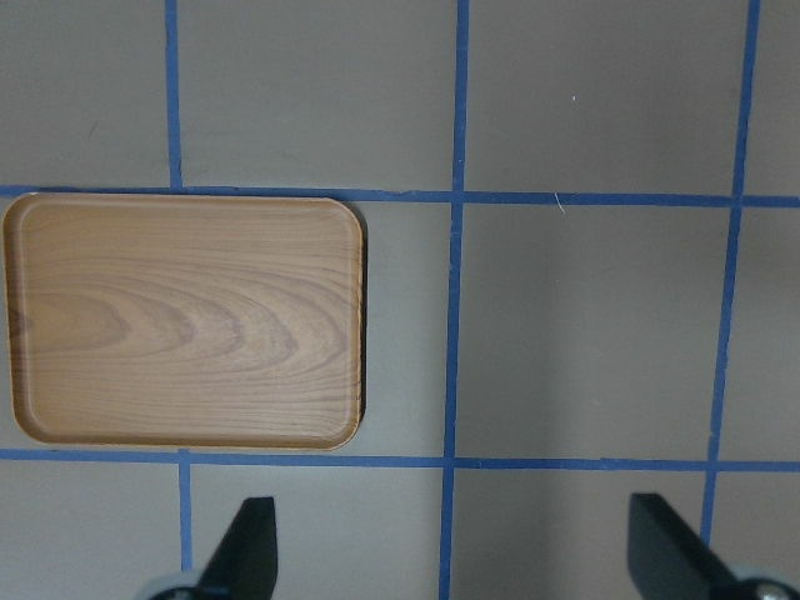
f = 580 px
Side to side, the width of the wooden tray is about 0.313 m.
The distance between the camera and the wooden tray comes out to 0.515 m.
